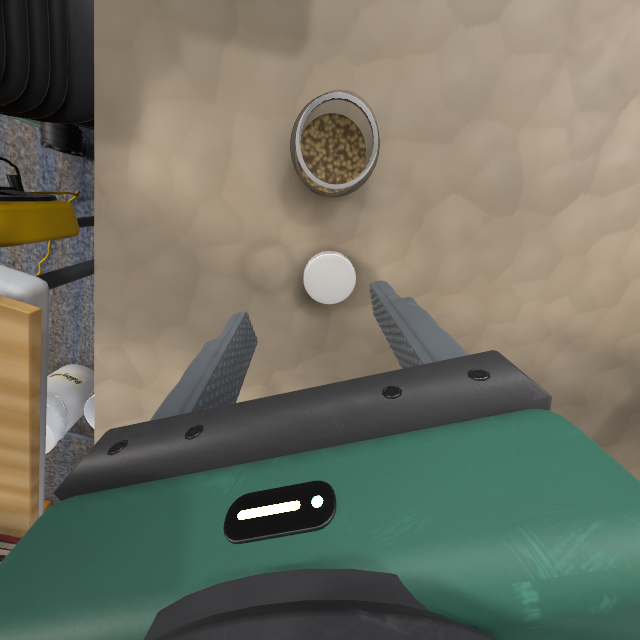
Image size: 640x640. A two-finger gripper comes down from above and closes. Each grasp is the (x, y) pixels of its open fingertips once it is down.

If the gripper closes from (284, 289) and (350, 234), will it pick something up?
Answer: Yes

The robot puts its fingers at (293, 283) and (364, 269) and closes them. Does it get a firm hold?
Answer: Yes

